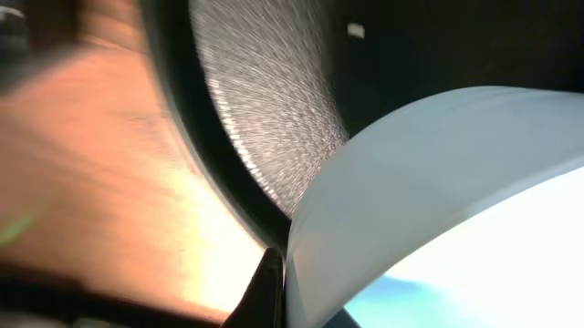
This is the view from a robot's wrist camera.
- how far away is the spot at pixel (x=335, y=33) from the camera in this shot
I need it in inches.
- Its depth is about 5.1 inches.
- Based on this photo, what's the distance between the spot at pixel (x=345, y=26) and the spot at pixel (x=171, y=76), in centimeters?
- That's roughly 8.0 centimeters.
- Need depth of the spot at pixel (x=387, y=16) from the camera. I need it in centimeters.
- It's roughly 12.4 centimeters from the lens.
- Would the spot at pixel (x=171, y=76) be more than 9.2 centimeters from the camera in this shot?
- Yes
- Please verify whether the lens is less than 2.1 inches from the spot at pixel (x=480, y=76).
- No
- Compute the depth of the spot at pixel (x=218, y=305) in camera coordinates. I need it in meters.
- Estimated at 0.232 meters.
